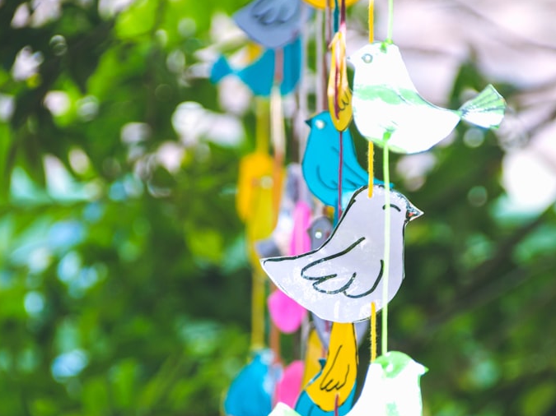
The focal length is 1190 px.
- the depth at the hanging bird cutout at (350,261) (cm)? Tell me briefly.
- The camera is separated from the hanging bird cutout at (350,261) by 55.9 cm.
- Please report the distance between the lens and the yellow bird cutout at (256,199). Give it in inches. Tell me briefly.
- The distance between the lens and the yellow bird cutout at (256,199) is 33.5 in.
